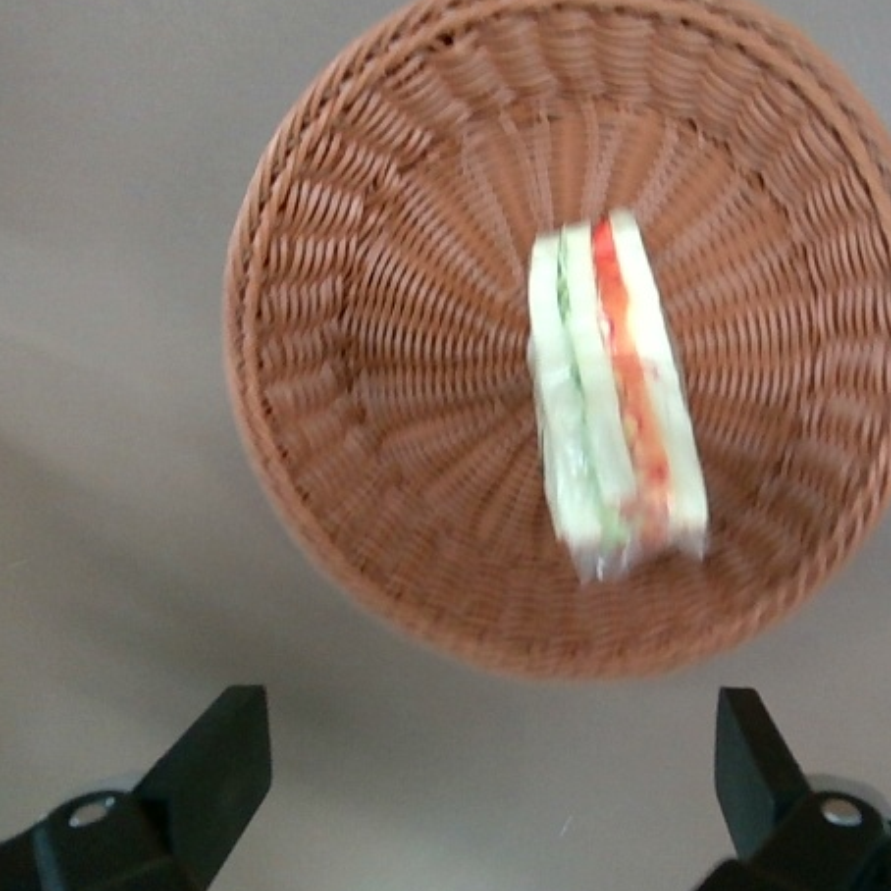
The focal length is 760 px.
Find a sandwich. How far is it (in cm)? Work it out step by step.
Pixel: (613, 397)
Edge pixels: (537, 414), (680, 380)
Size in pixels = sqrt((680 - 537)**2 + (414 - 380)**2) = 147 px
Physical size ~ 5.3 cm
Distance = focal length * physical size / size in pixels = 760 * 5.3 / 147 = 27.4 cm
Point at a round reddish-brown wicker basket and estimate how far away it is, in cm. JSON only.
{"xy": [344, 328], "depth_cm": 36.3}
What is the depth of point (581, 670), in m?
0.346
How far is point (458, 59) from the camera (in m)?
0.297
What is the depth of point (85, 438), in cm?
40.1
